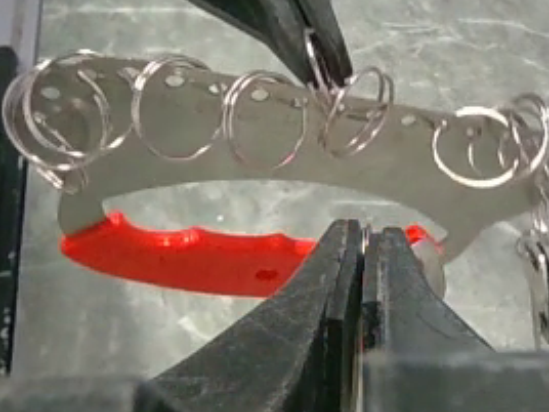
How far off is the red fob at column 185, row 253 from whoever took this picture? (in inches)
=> 9.0
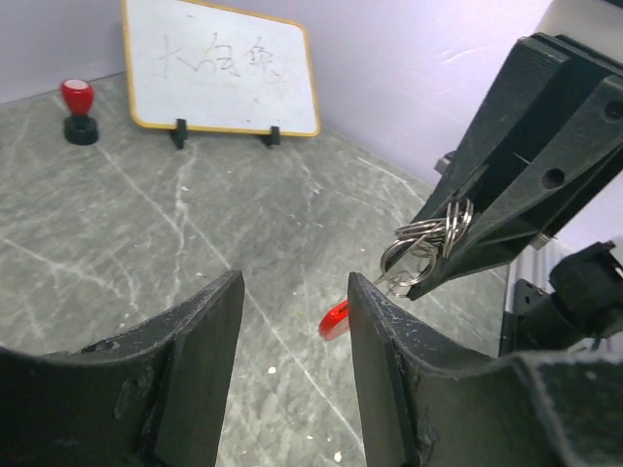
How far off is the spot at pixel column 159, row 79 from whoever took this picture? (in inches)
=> 21.2
